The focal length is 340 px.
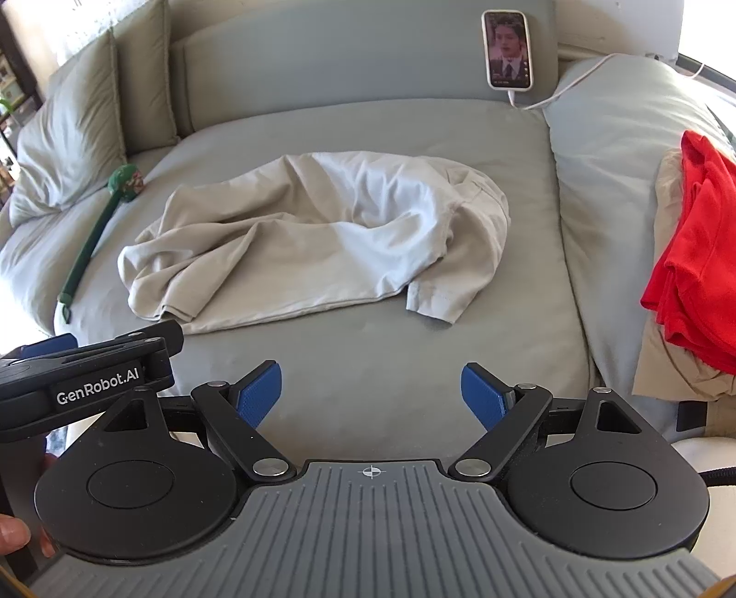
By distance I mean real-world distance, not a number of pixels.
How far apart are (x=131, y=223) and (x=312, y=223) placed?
0.38 m

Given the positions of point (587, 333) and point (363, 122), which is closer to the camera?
point (587, 333)

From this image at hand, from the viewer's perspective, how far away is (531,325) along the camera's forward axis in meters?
0.28

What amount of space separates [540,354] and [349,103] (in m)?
0.58

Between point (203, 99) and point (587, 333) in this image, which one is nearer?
point (587, 333)

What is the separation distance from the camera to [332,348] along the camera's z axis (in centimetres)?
28.4

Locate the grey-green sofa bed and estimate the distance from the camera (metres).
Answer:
[368,359], 0.273 metres

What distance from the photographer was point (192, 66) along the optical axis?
25.92 inches

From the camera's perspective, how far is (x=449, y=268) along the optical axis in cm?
28.3

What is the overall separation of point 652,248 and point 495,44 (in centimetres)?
46.3

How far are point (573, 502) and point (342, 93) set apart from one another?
73.4 cm

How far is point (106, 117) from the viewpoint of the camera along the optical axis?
22.90 inches

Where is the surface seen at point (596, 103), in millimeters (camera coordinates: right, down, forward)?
(340, -291, 388)

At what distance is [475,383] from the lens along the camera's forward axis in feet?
0.38

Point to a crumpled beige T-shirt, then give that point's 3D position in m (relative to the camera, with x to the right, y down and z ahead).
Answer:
[322,239], at (-0.057, -0.055, 0.357)

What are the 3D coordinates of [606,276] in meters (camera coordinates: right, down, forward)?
(0.223, -0.015, 0.279)

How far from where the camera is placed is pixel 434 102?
21.71 inches

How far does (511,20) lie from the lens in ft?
1.43

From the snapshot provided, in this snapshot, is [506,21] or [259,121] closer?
[506,21]
